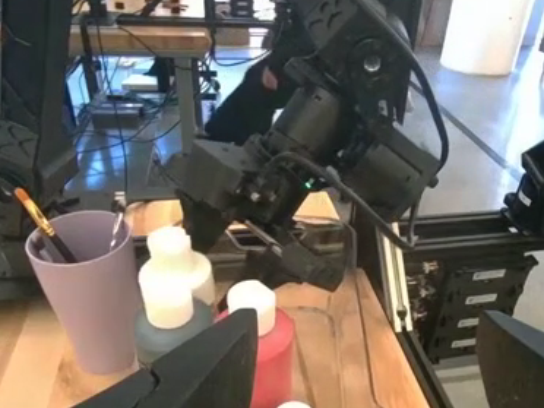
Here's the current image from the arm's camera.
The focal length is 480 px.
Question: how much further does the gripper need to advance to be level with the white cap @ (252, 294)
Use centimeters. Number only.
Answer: 15.2

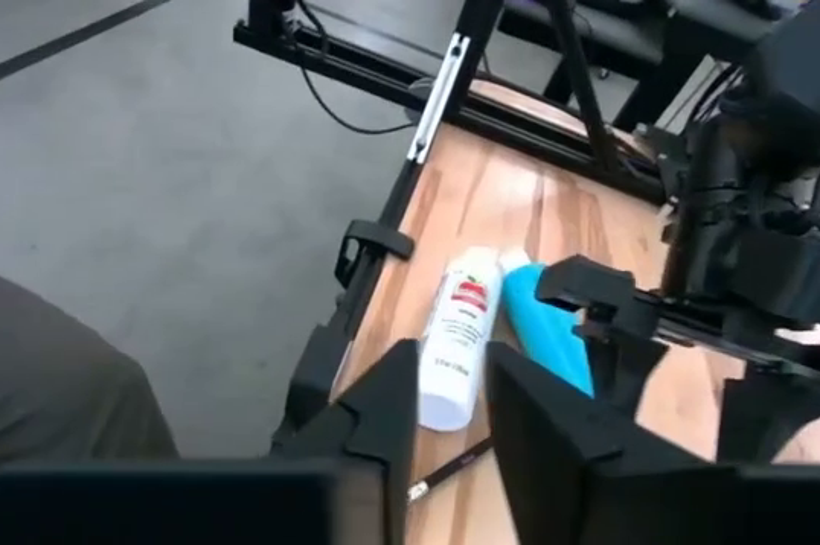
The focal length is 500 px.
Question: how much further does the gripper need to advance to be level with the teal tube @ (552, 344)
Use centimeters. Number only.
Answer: 24.0

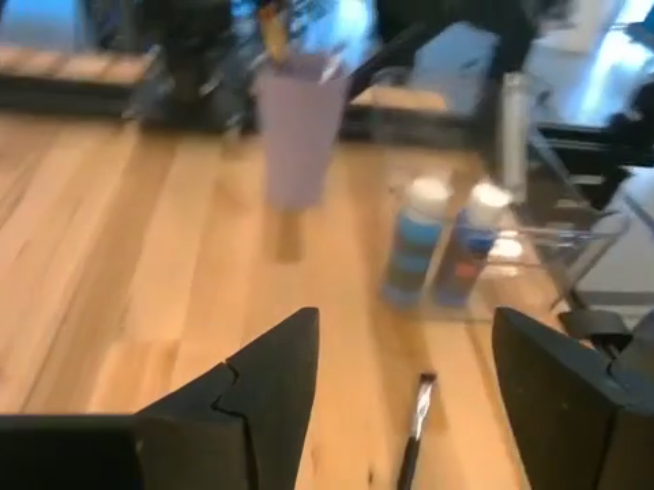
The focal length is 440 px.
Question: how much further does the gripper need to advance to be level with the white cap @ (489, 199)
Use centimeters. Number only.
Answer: 20.0

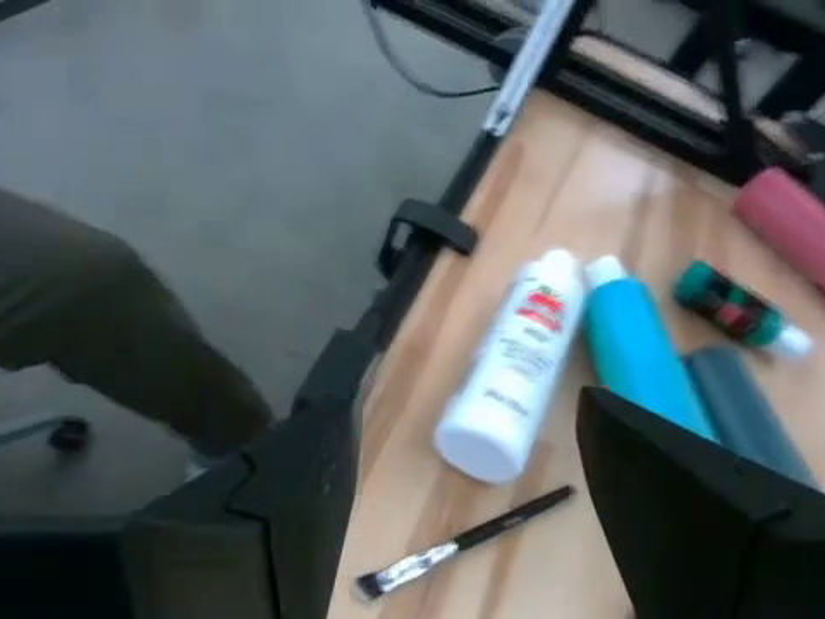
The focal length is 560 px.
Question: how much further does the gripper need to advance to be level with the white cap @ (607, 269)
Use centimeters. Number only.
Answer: 26.6

